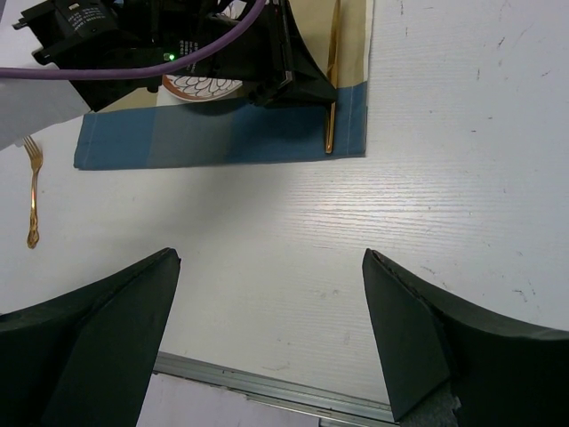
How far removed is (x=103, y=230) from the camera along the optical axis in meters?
0.531

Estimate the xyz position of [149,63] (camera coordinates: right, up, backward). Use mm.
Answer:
(-114, 131, -291)

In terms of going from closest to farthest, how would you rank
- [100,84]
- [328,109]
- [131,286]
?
[131,286] → [100,84] → [328,109]

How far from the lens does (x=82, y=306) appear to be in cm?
8.3

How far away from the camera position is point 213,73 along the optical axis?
1.117ft

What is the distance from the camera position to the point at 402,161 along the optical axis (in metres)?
0.400

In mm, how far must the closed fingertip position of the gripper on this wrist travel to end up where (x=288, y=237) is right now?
280

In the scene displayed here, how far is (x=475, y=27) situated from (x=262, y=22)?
0.825 ft

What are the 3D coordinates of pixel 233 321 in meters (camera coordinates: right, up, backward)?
(-0.064, -0.128, -0.433)

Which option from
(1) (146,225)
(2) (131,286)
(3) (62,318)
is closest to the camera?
(3) (62,318)

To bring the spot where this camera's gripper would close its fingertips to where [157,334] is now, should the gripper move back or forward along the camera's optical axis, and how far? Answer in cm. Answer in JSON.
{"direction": "back", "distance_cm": 2.3}

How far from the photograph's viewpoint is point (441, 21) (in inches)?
16.35

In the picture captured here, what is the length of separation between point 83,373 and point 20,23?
30.0cm

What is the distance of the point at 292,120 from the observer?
45.4 cm

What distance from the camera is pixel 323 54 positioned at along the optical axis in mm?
459

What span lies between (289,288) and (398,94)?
0.267 m

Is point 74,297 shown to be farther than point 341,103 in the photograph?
No

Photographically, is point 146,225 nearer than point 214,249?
No

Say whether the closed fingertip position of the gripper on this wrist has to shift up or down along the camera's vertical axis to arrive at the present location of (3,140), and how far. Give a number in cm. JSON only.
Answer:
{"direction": "up", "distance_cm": 7.8}

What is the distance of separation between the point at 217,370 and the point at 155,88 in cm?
32.8

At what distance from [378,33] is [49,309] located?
0.475 meters

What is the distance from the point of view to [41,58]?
25.1cm

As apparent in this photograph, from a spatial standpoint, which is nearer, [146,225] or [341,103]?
[341,103]

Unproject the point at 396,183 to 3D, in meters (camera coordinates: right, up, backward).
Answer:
(0.128, 0.040, -0.397)

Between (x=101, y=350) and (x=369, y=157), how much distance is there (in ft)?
1.222

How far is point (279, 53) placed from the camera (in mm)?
348

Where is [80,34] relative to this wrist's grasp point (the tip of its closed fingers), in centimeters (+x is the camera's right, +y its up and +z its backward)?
(-14.7, 15.5, -10.8)
